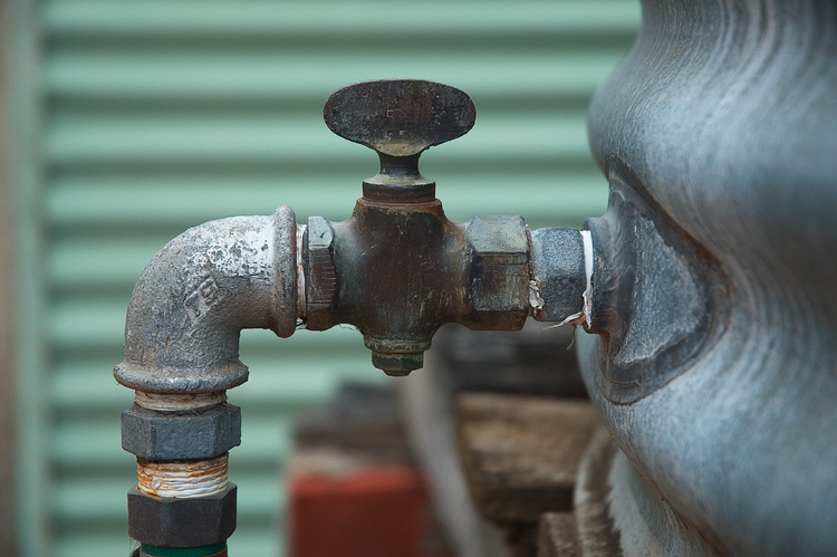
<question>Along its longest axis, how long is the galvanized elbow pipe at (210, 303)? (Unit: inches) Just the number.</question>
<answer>2.8</answer>
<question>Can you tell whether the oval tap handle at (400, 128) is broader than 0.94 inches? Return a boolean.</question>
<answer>True</answer>
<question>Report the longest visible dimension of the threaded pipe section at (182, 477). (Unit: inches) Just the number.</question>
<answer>1.1</answer>
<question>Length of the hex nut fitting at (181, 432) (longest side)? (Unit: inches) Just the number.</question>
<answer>1.4</answer>
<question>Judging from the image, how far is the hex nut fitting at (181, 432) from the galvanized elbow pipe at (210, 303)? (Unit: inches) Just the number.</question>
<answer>1.6</answer>
